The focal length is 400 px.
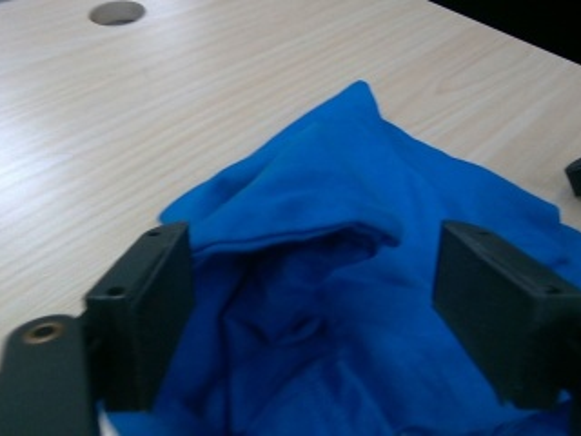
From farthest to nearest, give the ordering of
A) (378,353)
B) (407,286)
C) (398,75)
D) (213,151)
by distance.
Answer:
(398,75) > (213,151) > (407,286) > (378,353)

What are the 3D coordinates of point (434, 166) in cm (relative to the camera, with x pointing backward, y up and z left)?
(-24.2, 3.2, -8.8)

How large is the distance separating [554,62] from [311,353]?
335 millimetres

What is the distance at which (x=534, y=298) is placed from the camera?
0.065 meters

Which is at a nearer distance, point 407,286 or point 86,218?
point 407,286

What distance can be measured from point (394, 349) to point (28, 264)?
0.583 feet

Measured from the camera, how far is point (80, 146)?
0.245m

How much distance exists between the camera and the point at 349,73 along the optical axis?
311 mm

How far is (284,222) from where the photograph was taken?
0.123 meters

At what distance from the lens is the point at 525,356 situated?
6.8 centimetres

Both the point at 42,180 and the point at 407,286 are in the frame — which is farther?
the point at 42,180

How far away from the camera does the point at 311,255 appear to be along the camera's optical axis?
0.502ft

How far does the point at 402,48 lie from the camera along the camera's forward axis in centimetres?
33.8

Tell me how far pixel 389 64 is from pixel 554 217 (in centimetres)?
17.5

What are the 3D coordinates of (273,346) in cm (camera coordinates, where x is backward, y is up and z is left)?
(-16.5, -5.4, 0.7)

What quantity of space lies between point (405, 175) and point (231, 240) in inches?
5.77

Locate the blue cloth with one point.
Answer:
(325, 273)

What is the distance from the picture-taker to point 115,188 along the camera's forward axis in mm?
225
